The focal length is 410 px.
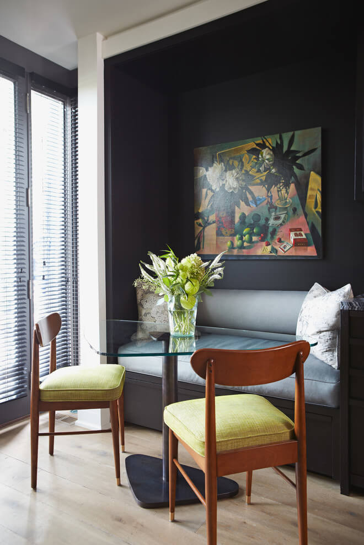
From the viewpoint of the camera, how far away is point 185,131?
142 inches

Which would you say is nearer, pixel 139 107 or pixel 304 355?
pixel 304 355

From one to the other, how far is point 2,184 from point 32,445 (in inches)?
71.9

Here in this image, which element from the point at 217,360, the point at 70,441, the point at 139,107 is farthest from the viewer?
the point at 139,107

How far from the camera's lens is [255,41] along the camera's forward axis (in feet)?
8.84

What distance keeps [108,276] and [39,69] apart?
1.76m

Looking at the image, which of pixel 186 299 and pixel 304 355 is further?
pixel 186 299

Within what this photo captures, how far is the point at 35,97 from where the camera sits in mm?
3260

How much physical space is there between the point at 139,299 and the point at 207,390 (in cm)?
186

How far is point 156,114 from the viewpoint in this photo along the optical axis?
11.7ft

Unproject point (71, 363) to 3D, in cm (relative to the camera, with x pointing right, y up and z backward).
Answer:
(-96, -79, -356)

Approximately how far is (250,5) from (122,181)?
143 cm

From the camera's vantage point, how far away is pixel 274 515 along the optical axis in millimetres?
1922

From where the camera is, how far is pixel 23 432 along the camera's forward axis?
9.45ft

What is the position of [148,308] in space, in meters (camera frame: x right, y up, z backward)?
(-0.26, -0.28, -3.17)

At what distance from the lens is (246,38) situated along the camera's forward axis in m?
2.65

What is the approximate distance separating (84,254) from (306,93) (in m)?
2.01

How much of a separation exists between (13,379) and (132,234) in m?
1.40

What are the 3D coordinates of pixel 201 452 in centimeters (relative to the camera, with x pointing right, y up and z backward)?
(7, -67, -153)

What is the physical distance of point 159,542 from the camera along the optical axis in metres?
1.74

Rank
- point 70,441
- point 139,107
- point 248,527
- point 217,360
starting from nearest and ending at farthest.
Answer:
point 217,360
point 248,527
point 70,441
point 139,107

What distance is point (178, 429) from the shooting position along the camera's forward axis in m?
1.70
